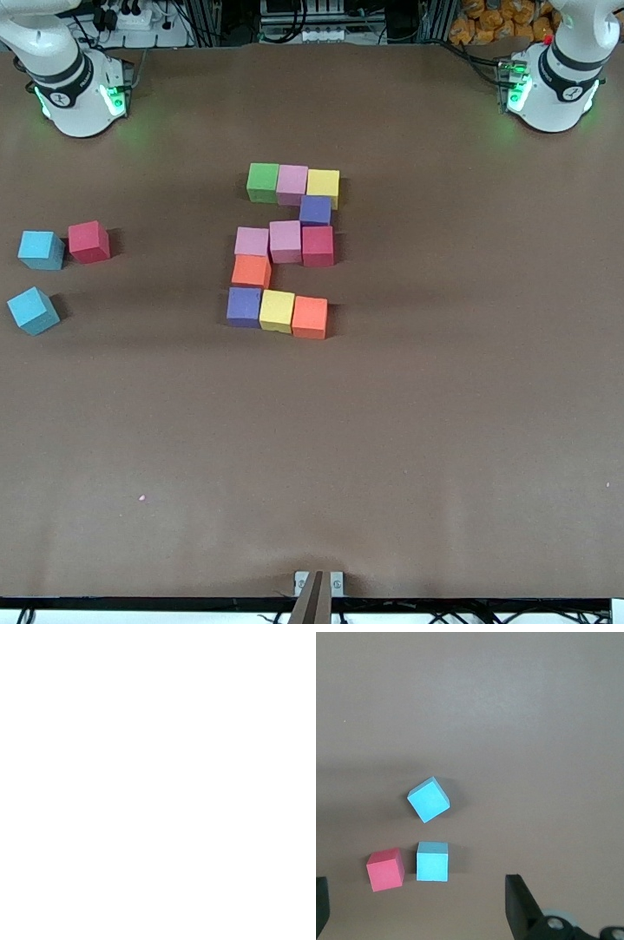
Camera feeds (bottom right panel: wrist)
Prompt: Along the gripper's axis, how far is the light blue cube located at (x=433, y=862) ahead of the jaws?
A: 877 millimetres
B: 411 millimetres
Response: B

